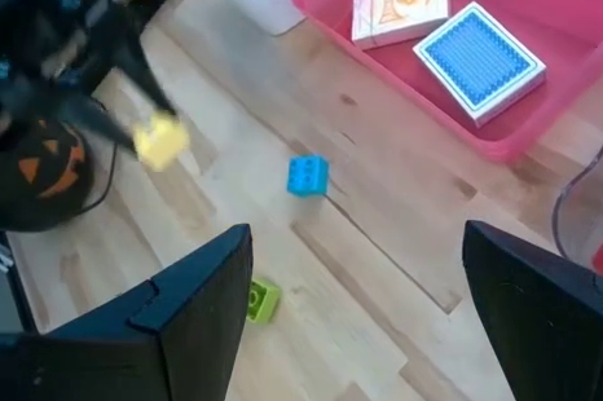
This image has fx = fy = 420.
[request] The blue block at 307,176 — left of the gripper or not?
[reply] yes
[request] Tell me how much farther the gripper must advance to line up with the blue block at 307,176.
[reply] Roughly 0.259 meters.
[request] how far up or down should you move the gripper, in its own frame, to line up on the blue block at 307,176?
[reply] Down 0.080 meters.
